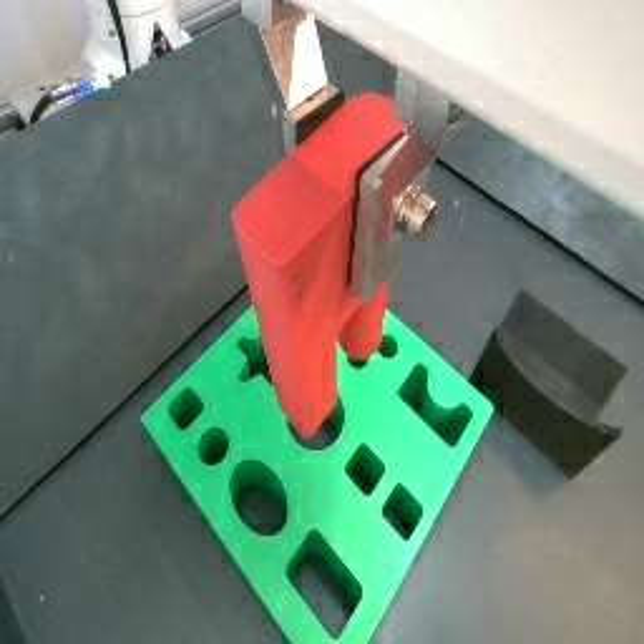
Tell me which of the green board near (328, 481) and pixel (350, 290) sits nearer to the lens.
pixel (350, 290)
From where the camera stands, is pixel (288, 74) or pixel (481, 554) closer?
pixel (288, 74)
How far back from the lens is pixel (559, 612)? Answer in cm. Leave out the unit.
33.3
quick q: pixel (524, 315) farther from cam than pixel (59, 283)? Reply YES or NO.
YES
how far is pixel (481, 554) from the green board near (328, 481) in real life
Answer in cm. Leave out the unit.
15.2
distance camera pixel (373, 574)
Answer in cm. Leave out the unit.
29.7
